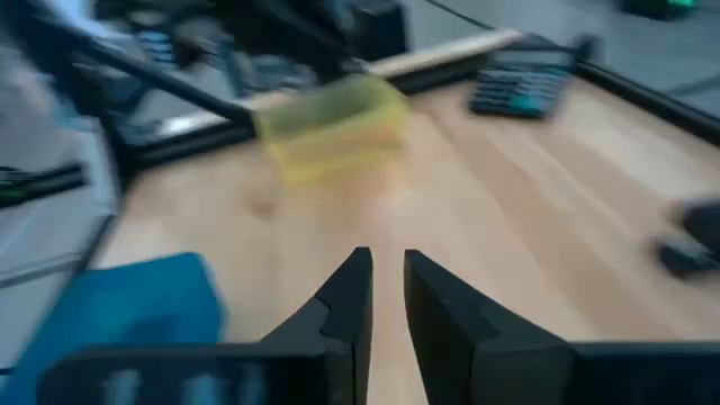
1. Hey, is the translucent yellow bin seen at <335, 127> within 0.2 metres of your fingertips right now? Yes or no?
no
